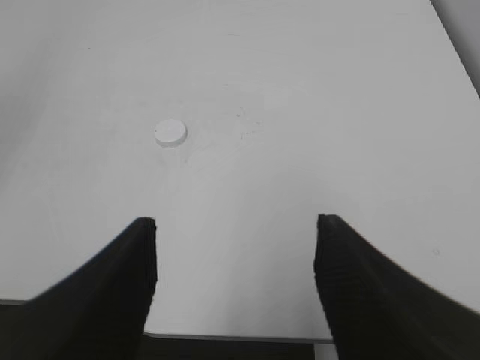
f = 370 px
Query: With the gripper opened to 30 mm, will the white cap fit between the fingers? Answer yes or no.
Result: No
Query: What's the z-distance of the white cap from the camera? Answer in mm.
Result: Its depth is about 462 mm.
